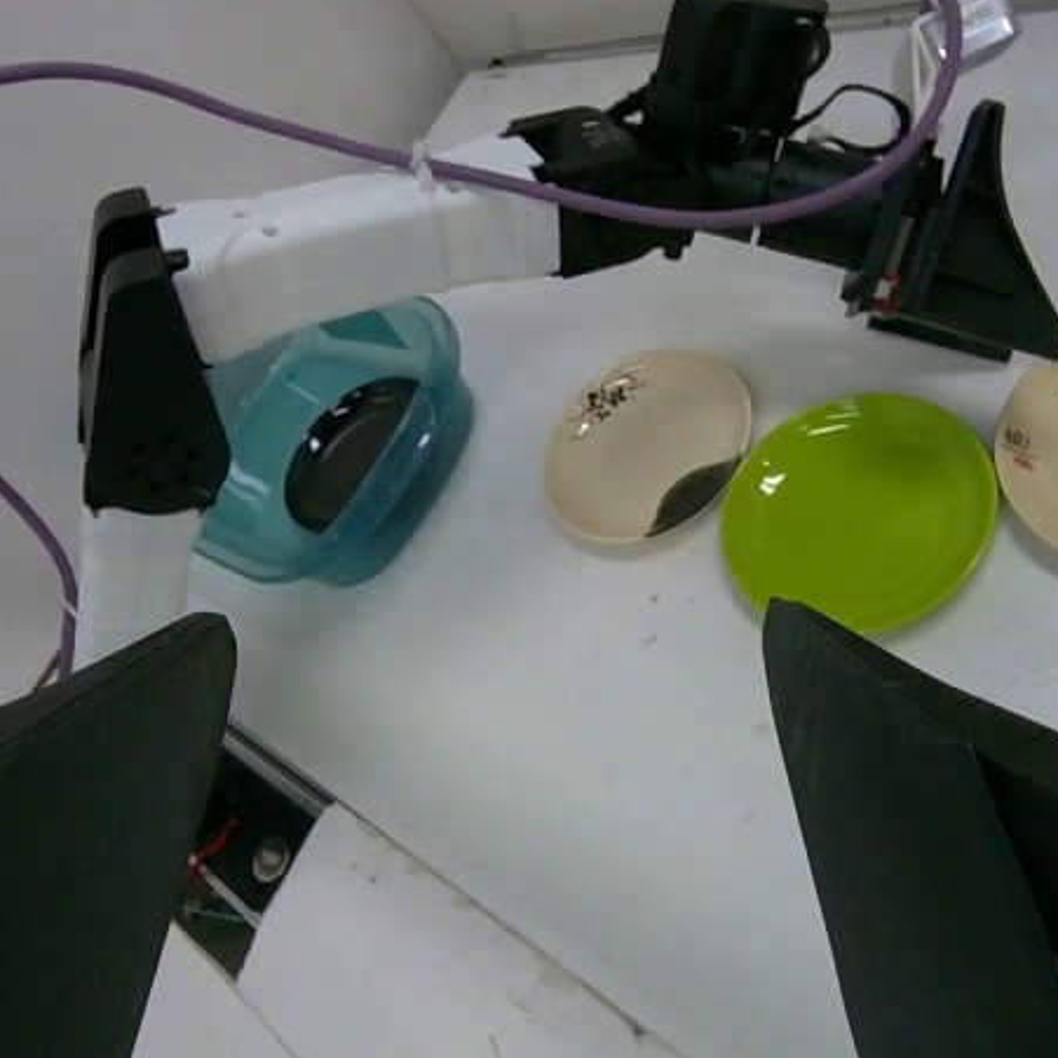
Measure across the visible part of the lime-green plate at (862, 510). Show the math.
Physical size ≈ 14.5 cm
Opposite edges: (735, 480), (989, 538)
Size in the image = √((989 - 735)² + (538 - 480)²) = 261 px
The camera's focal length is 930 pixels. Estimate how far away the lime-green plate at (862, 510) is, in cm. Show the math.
Depth = focal length × physical size / size in the image = 930 × 14.5 / 261 = 51.7 cm
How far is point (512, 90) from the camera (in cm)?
95.2
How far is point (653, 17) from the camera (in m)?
0.86
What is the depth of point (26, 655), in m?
0.85
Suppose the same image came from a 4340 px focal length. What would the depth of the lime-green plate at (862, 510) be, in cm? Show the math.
Depth = focal length × physical size / size in the image = 4340 × 14.5 / 261 = 241.1 cm
